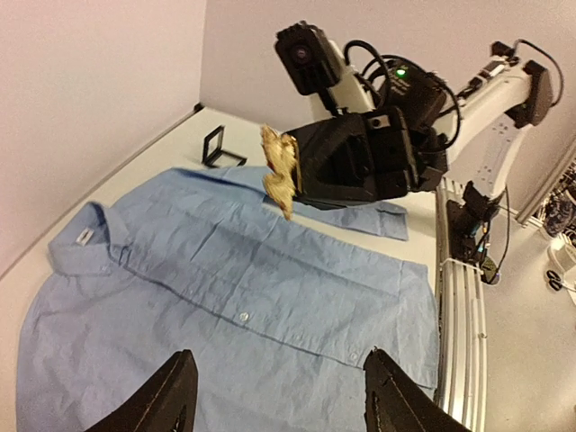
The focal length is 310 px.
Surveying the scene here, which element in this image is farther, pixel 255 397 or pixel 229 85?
pixel 229 85

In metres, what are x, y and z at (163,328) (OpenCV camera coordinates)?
(-0.164, 0.166, 0.392)

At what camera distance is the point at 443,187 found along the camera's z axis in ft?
2.504

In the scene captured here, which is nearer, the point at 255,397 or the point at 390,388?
the point at 390,388

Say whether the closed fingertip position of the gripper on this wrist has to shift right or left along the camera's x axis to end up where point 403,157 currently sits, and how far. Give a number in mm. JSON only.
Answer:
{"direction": "right", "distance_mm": 92}

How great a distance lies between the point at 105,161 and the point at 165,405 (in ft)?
2.148

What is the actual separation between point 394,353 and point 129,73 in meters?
0.725

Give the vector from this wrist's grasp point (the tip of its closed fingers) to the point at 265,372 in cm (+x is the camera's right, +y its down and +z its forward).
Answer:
(-1.8, 16.6, 28.4)

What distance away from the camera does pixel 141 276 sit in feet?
1.453

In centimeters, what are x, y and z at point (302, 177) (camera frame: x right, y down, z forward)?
(1.3, -1.8, 17.0)

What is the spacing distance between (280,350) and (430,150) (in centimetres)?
32.5

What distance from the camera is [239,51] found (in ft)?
2.474

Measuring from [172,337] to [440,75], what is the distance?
2.508ft

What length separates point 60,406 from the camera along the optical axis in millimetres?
267

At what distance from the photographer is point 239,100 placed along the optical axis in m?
0.850

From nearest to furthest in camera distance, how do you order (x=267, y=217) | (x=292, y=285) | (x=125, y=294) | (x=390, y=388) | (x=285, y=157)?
(x=390, y=388), (x=285, y=157), (x=125, y=294), (x=292, y=285), (x=267, y=217)

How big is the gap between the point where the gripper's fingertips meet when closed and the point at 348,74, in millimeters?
212

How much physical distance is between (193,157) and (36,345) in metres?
0.511

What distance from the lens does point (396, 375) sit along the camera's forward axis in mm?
74

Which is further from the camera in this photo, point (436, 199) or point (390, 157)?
point (436, 199)

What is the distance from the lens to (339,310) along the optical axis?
467 mm

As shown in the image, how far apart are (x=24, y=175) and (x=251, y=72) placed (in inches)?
24.27

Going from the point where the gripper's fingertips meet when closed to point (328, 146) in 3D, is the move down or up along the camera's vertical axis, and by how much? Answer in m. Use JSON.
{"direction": "up", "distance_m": 0.093}

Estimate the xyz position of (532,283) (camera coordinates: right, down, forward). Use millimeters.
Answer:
(622, 180, 561)

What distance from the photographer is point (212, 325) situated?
415 millimetres

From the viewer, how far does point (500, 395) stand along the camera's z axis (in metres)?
0.360

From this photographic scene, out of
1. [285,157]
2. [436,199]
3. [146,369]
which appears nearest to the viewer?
[285,157]
